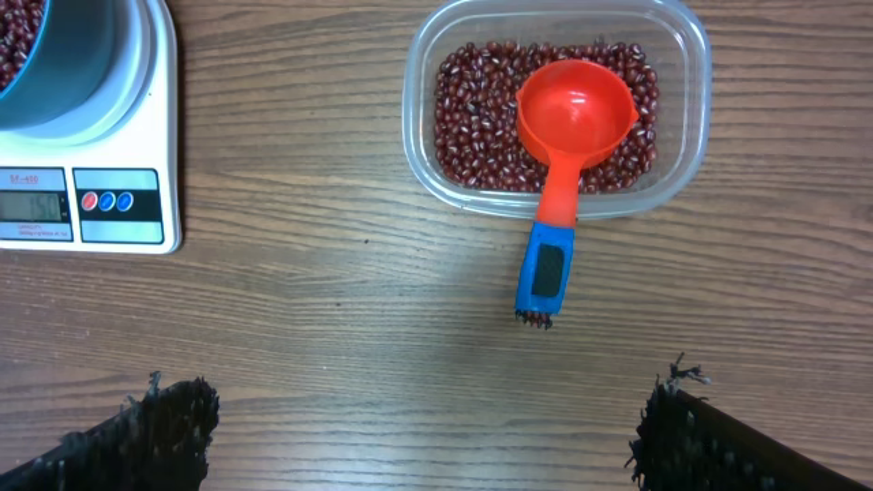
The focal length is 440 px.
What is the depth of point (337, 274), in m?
0.325
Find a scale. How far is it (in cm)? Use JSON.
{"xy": [89, 198], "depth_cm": 32.2}
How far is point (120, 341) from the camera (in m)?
0.346
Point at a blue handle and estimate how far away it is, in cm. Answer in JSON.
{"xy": [543, 274], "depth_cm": 22.1}
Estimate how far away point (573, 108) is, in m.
0.271
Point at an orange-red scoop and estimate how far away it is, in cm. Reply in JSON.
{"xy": [577, 113], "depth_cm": 27.0}
